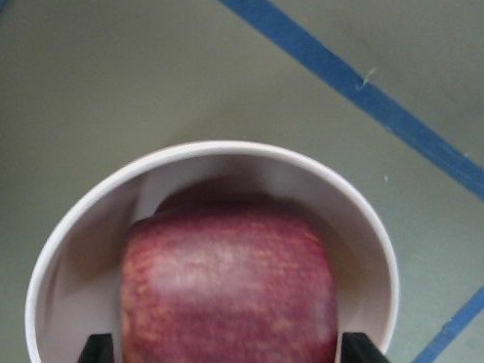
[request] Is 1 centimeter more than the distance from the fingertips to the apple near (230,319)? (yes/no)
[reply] No
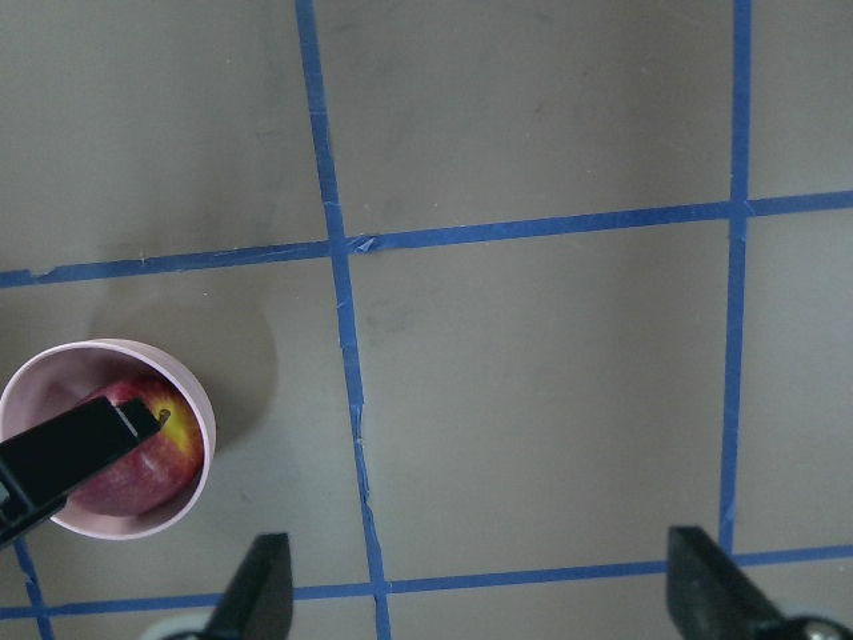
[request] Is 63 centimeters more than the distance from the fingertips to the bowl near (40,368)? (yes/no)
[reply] Yes
